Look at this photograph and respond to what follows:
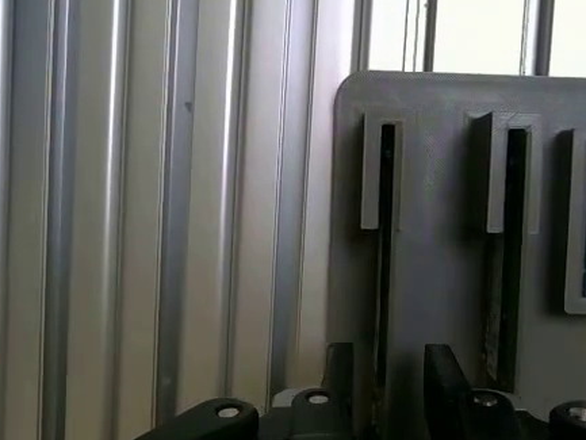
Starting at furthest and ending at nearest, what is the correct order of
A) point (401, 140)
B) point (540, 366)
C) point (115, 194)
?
1. point (115, 194)
2. point (540, 366)
3. point (401, 140)

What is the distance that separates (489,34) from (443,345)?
0.345 ft

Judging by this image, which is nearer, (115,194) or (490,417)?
(490,417)

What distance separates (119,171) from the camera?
0.192 m

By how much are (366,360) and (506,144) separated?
85 millimetres

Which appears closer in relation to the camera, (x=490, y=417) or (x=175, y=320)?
(x=490, y=417)

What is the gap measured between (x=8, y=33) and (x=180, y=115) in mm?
65

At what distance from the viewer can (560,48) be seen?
0.171 meters

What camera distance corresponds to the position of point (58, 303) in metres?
0.197

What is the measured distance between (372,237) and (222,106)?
0.069 meters

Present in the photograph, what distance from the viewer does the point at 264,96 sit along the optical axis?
0.607ft

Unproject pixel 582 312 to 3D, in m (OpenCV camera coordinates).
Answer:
(0.091, 0.029, 0.159)

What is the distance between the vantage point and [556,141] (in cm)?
16.6

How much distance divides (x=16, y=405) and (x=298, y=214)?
0.121 metres

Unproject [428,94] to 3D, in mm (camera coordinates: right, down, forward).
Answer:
(45, -42, 171)

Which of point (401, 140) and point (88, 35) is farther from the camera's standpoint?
point (88, 35)

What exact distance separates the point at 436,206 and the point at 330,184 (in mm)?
36

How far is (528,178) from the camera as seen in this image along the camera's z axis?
14.3cm

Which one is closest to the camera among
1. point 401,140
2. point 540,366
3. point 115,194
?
point 401,140

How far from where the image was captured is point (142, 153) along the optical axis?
0.626 feet

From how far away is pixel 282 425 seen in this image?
10.5cm

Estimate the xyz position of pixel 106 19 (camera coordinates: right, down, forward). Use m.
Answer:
(-0.064, -0.069, 0.188)

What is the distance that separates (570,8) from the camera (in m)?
0.171
